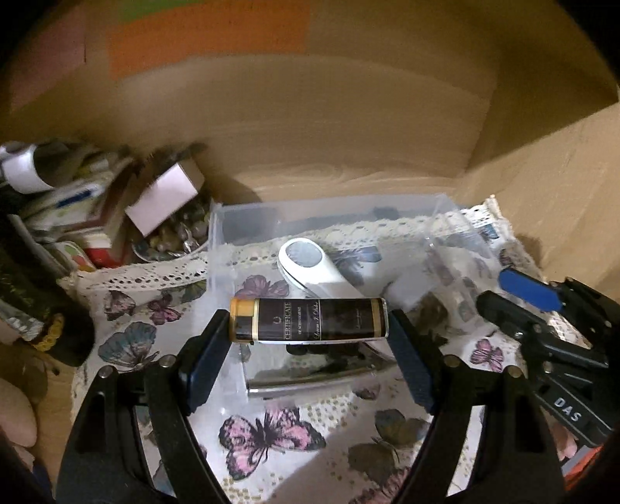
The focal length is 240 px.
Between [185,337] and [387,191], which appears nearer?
[185,337]

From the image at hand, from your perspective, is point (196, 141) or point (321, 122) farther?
point (321, 122)

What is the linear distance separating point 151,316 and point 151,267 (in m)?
0.046

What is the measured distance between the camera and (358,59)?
19.5 cm

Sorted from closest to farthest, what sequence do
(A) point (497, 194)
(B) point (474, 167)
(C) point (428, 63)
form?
(C) point (428, 63) → (A) point (497, 194) → (B) point (474, 167)

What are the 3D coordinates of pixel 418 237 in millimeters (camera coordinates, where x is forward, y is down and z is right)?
(299, -18, 146)

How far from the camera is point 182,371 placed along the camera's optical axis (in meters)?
0.065

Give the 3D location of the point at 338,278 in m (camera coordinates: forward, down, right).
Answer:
(0.207, 0.025, 0.025)

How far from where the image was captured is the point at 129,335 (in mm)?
163

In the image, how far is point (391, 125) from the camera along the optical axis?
0.270 m

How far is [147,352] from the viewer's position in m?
0.160

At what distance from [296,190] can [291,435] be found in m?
0.278

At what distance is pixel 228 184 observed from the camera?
0.891 ft

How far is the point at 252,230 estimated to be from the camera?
0.222m

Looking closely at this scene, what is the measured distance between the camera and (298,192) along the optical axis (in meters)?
0.313

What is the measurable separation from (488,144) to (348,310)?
39.2cm

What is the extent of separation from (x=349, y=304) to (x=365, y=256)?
0.161 m
